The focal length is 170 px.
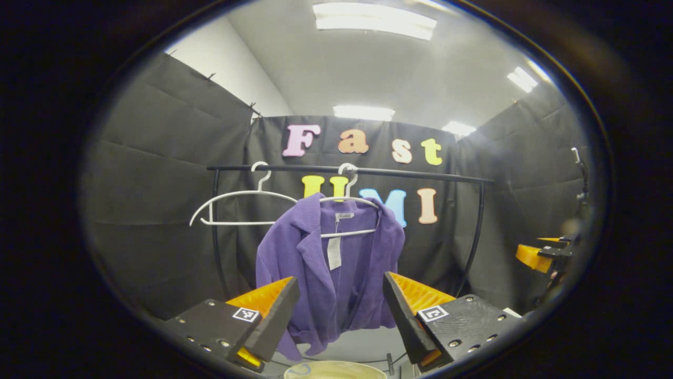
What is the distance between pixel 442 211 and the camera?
99.8 centimetres

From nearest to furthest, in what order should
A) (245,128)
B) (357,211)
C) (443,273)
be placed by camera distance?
(357,211)
(443,273)
(245,128)

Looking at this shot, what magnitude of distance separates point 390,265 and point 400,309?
395mm

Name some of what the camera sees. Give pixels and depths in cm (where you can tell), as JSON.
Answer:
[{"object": "empty white hanger", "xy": [244, 202]}, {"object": "black clothes rail", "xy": [368, 172], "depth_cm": 44.3}, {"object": "purple jacket", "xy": [328, 268]}]

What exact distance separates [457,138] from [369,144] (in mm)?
802

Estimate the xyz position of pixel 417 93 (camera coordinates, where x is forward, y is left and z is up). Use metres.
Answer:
(2.190, -1.411, 1.911)

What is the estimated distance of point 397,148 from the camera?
3.762 ft

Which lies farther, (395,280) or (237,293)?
(237,293)

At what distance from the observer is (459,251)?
35.80 inches

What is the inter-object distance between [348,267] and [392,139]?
1.084 m

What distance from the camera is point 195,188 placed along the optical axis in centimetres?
85.2

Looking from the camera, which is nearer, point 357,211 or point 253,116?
point 357,211

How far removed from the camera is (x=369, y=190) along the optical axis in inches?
42.89

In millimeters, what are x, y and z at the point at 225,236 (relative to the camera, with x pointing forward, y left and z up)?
(1046, 850, -396)

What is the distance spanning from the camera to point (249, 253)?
120.6 cm

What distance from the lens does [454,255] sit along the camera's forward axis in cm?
93.0

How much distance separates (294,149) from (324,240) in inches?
48.51

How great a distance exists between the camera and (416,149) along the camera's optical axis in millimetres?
1128
